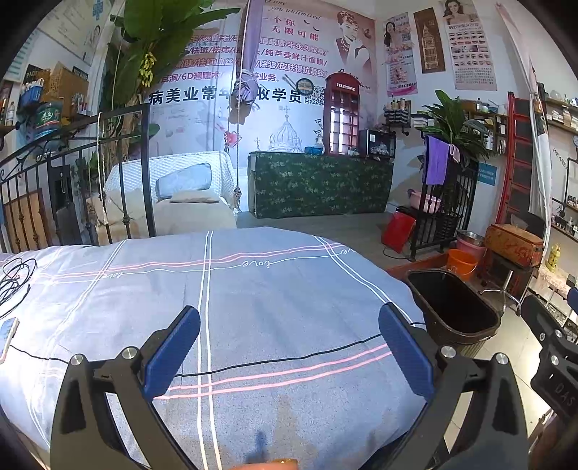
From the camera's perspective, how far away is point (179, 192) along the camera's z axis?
1.56 metres

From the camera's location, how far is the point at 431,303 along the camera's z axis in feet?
1.89

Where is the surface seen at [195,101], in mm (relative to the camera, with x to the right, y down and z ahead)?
(-1113, -1656, 2028)

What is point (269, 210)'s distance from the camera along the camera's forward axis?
242.5 centimetres

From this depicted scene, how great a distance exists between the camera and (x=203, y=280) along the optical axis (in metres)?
0.42

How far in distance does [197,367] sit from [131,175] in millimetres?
1960

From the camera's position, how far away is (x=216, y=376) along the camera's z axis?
8.45 inches

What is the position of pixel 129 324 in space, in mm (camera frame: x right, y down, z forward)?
(-266, 133, 276)

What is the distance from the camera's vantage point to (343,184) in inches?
102.21

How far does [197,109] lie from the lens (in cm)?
207.7

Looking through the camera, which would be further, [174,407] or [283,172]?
[283,172]

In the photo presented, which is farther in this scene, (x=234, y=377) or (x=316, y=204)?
(x=316, y=204)

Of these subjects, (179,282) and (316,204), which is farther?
(316,204)

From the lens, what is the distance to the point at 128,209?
133.7cm

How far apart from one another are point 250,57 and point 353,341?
2.70 metres

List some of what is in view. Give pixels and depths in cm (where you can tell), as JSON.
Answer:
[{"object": "black cable", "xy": [14, 278]}, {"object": "blue-grey striped bedsheet", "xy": [252, 289], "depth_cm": 40.7}, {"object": "phone", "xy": [7, 338]}]

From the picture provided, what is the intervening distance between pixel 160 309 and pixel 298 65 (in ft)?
10.26

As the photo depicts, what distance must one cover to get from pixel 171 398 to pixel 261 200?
2.29m
